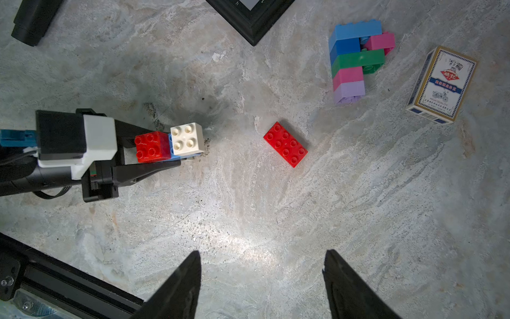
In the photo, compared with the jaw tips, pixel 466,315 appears lower.
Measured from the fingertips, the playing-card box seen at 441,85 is 33.4 centimetres away.
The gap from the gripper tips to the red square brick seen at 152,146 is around 19.8 centimetres.
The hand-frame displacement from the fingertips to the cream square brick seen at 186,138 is 9.6 centimetres left, 0.5 centimetres up and 15.3 centimetres forward.
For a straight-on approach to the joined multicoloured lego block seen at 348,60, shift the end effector 12.2 centimetres right and 8.9 centimetres up.
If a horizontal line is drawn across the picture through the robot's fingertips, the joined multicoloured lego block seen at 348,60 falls above it.
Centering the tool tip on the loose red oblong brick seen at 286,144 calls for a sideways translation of 3.7 centimetres right.
